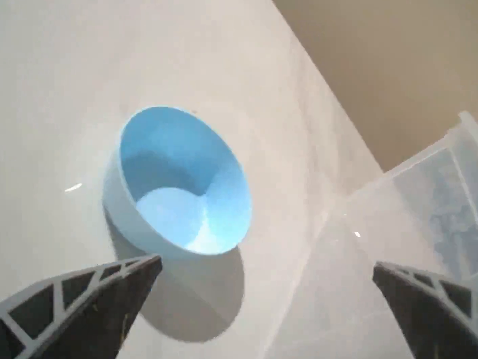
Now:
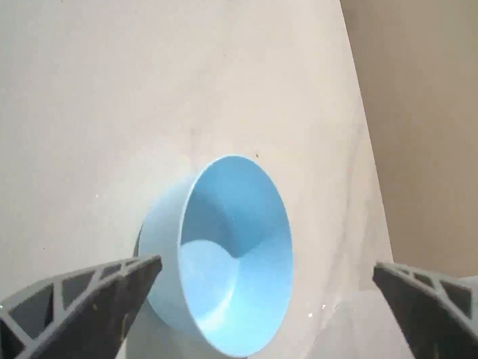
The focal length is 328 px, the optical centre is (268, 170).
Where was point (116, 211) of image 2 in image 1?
[77, 182]
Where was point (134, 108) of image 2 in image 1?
[64, 103]
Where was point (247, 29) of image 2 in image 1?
[146, 10]
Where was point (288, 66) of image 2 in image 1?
[201, 29]
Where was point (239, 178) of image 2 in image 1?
[171, 126]
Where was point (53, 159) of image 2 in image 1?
[12, 157]
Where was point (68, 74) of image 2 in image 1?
[1, 95]
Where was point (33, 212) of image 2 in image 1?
[10, 198]
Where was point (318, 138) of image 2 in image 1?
[257, 82]
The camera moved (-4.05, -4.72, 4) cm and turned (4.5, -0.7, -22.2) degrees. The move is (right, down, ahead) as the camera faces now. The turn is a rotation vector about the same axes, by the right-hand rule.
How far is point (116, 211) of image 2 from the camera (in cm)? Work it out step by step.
Same point in image 1: (77, 182)
Lens distortion: too large to triangulate
Estimated depth ≈ 17.6 cm
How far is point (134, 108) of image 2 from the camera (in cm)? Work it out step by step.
Same point in image 1: (64, 103)
Lens distortion: too large to triangulate
Estimated depth ≈ 19.9 cm
